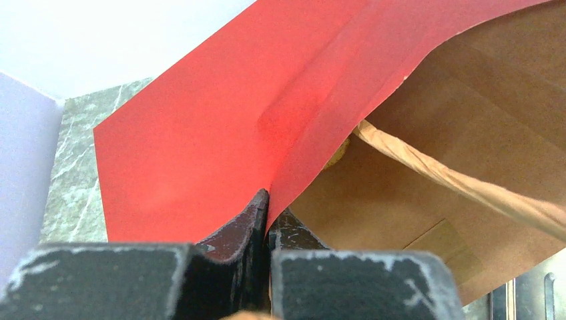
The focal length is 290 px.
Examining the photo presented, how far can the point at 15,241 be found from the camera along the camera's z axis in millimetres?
396

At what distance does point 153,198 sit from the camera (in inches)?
9.20

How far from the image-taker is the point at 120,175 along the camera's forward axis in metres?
0.254

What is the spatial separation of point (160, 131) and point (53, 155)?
0.323 m

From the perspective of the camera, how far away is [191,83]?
24.4 cm

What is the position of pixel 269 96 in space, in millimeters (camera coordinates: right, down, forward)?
(-9, -48, 211)

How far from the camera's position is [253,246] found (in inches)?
3.25

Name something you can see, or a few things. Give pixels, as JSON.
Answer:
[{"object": "tan cord handle", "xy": [461, 183]}]

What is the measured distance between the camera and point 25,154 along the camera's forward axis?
428 mm

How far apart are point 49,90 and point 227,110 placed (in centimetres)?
41.9

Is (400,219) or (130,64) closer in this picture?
(400,219)

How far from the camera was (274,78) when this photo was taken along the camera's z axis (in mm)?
211

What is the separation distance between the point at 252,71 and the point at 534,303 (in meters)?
0.292

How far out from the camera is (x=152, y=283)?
1.25 inches

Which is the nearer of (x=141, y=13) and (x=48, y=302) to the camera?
(x=48, y=302)

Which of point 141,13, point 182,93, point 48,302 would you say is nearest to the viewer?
point 48,302

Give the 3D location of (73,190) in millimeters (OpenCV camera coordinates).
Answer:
(-300, 41, 410)

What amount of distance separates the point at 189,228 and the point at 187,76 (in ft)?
0.420
